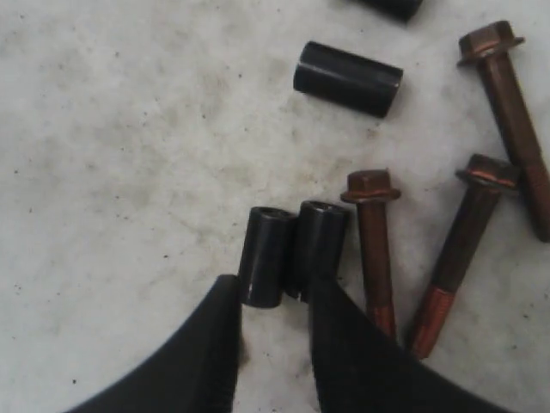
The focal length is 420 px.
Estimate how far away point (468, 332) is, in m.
0.15
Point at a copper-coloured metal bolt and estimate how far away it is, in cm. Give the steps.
Pixel: (490, 176)
Edges: (417, 313), (498, 160)
Apparent size = √((498 − 417)² + (313 − 160)²) = 173 px
Actual size ≈ 5.9 cm
Distance = focal length × actual size ÷ apparent size = 420 × 5.9 ÷ 173 = 14.3 cm
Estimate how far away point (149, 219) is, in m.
0.17
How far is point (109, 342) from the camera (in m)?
0.18
